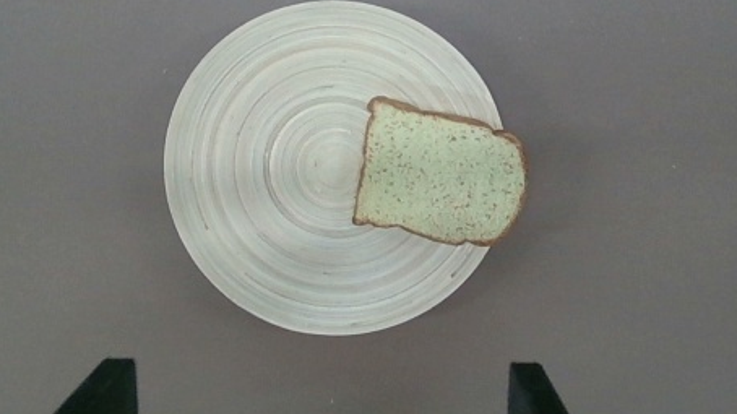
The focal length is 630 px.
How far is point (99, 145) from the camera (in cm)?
57.9
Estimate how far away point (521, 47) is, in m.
0.560
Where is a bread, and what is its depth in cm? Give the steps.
Pixel: (442, 174)
Edge pixels: (363, 159), (525, 193)
Span in the image = √((525 - 363)² + (193 - 159)²) = 166 px
Real span ≈ 14.0 cm
Depth = focal length · real span / span in the image = 630 · 14.0 / 166 = 53.1 cm
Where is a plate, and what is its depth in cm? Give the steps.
Pixel: (265, 138)
Edge pixels: (311, 331), (346, 2)
Span in the image = √((346 - 311)² + (331 - 2)²) = 331 px
Real span ≈ 29.7 cm
Depth = focal length · real span / span in the image = 630 · 29.7 / 331 = 56.5 cm
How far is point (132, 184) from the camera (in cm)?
58.6
